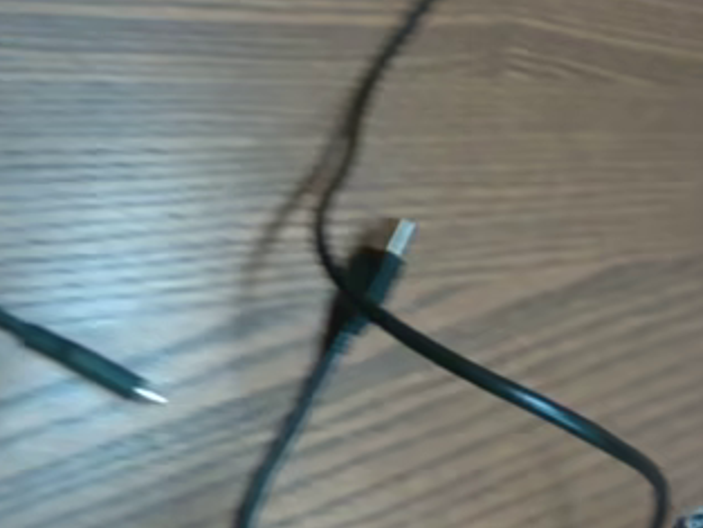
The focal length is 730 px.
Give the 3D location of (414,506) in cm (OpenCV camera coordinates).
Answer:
(2.1, 8.3, 24.7)

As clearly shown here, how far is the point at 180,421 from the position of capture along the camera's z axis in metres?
0.214

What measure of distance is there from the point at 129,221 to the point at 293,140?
6.3 cm

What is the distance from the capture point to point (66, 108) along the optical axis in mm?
212

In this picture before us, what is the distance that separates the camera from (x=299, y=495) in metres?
0.228

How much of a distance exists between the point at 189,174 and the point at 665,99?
22.8 cm

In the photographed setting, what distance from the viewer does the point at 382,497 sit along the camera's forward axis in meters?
0.242

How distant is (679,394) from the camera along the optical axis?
0.317 meters

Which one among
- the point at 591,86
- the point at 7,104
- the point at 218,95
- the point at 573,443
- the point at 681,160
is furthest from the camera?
the point at 681,160

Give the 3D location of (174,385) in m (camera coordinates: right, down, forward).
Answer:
(-0.053, 0.036, 0.215)

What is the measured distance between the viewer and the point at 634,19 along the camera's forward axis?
1.108ft

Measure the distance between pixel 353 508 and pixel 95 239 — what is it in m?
0.119

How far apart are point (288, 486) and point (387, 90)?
14.2cm

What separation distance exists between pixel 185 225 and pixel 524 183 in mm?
139

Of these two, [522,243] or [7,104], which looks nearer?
[7,104]

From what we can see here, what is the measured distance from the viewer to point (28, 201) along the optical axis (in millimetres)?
203

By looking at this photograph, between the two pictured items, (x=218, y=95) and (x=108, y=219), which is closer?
(x=108, y=219)

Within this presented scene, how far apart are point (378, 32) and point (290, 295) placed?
4.08 inches

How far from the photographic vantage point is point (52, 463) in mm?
195

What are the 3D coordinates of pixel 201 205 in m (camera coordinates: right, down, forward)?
(-0.047, -0.018, 0.227)

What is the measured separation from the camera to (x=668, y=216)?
330 mm

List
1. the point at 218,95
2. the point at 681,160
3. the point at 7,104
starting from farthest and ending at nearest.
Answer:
the point at 681,160, the point at 218,95, the point at 7,104

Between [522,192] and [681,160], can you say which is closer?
[522,192]
